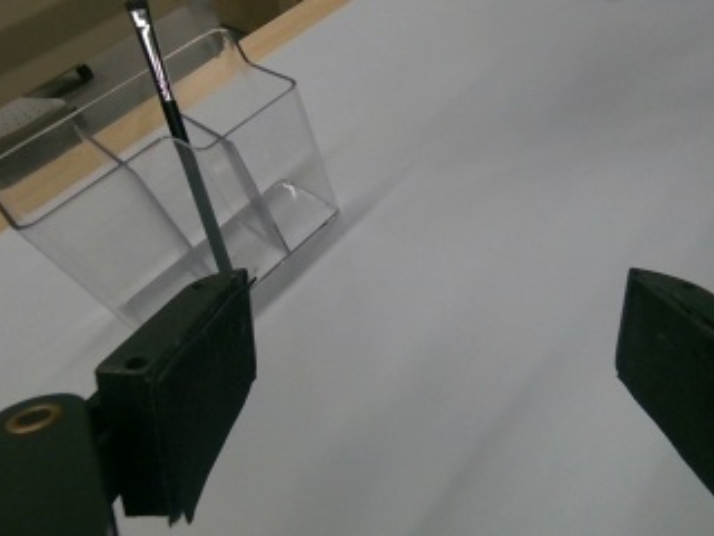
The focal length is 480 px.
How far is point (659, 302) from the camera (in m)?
0.083
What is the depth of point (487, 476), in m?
0.185
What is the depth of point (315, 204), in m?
0.270
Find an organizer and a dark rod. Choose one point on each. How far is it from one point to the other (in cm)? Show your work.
Organizer: pixel (119, 197), depth ≈ 18.7 cm
Dark rod: pixel (206, 217), depth ≈ 21.9 cm
Gap across the image ≈ 2.3 cm
Depth gap = 21.9 - 18.7 = 3.2 cm
Distance = √(gap across the image² + depth gap²) = √(2.3² + 3.2²) = 3.9 cm
